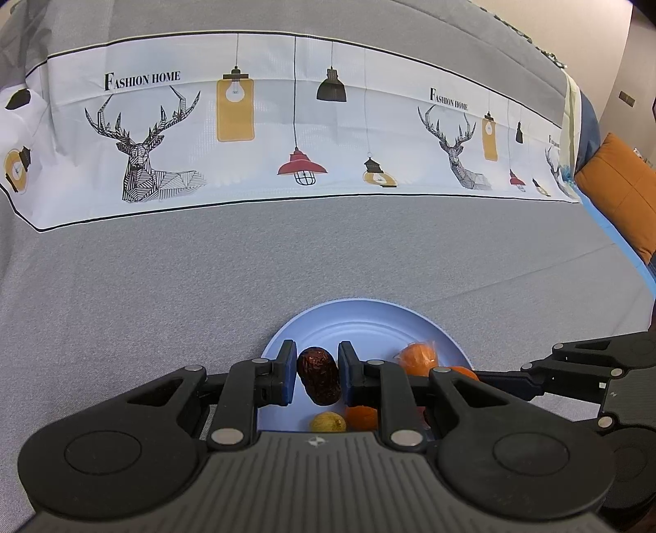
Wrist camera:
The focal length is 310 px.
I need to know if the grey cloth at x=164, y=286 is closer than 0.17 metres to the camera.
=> No
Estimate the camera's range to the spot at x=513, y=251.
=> About 45.6 centimetres
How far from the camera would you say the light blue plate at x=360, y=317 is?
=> About 28.6 centimetres
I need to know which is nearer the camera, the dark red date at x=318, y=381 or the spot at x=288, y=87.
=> The dark red date at x=318, y=381
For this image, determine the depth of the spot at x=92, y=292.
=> About 25.3 centimetres
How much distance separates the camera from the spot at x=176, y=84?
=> About 37.6 centimetres
